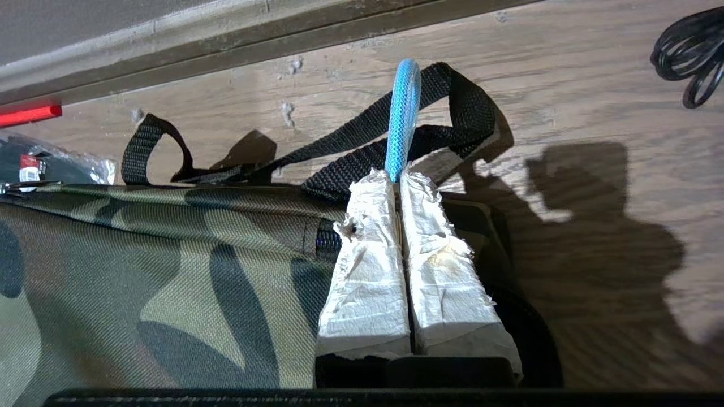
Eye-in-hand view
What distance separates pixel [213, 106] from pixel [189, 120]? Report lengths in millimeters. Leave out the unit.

35

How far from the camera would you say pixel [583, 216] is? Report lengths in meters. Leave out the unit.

0.264

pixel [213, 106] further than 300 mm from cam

Yes.

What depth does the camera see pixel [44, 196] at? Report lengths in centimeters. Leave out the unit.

19.5

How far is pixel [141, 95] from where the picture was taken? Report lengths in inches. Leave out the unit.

16.6

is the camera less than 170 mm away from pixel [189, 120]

No.

